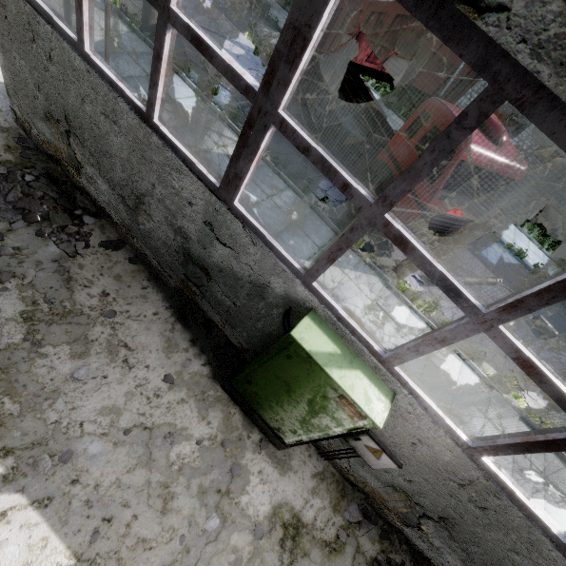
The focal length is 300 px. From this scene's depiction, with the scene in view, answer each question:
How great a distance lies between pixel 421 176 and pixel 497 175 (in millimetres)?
21187

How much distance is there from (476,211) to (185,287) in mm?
7436

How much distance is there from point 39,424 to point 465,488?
529cm

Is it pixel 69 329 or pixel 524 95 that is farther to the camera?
pixel 69 329

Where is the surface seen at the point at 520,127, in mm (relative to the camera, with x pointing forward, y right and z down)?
(29107, 22929, -15001)

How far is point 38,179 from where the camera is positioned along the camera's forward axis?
5267mm

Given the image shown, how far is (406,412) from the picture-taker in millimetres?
3585

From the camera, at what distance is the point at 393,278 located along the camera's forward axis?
9047 mm

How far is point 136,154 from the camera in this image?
4.08 m

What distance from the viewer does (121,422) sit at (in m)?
4.29

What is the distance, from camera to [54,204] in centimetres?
521

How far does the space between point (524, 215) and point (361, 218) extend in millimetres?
19933

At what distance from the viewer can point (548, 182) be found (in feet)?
19.9

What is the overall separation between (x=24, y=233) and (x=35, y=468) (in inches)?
138

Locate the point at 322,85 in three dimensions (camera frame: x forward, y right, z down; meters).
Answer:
(11.15, 1.45, -7.37)

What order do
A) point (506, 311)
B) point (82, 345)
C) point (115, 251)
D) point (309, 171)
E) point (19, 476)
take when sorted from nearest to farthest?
point (506, 311)
point (19, 476)
point (82, 345)
point (115, 251)
point (309, 171)

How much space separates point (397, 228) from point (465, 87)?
9.50 meters

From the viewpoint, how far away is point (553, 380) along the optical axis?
2.48m

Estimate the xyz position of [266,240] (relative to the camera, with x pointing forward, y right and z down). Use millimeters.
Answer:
(3534, -189, -505)

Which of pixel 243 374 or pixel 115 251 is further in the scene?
pixel 115 251

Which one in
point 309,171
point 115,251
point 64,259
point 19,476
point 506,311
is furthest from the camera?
point 309,171

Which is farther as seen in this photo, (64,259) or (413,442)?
(64,259)

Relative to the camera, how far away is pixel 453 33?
1.77 m
